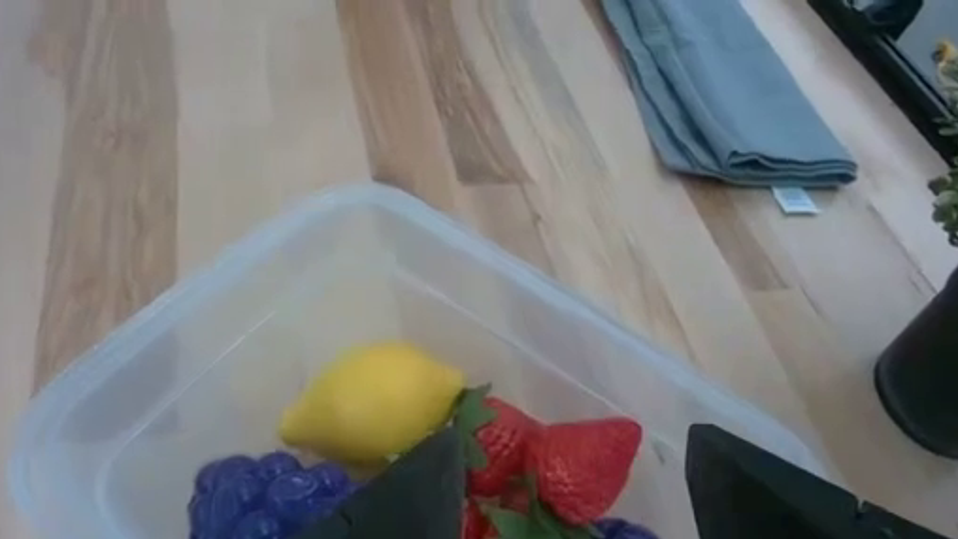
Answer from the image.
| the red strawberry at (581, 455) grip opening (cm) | 2.9 |
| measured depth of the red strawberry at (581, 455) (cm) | 18.3 |
